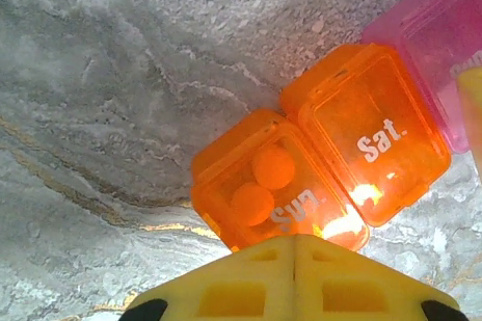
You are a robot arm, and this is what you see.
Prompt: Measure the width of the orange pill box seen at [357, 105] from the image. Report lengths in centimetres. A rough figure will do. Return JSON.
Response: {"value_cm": 3}

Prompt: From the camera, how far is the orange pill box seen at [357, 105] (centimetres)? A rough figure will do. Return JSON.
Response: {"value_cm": 9}

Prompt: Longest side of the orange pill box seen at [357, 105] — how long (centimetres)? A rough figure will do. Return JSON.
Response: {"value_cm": 4}

